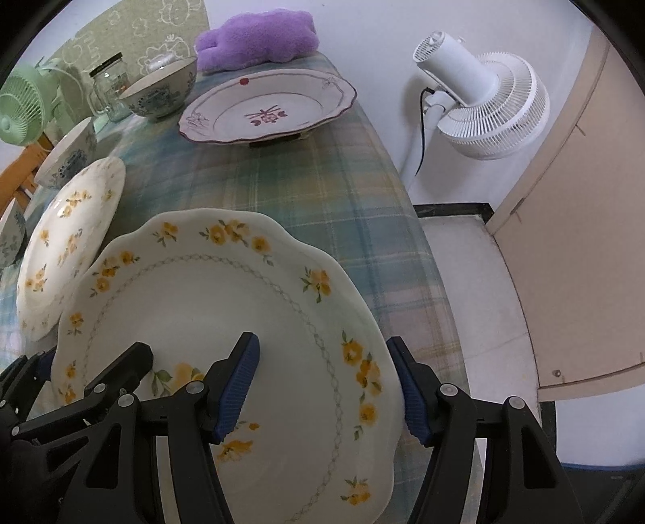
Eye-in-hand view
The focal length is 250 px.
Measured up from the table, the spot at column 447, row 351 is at 0.0 centimeters.
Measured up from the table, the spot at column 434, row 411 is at 5.4 centimeters.
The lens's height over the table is 13.3 centimeters.
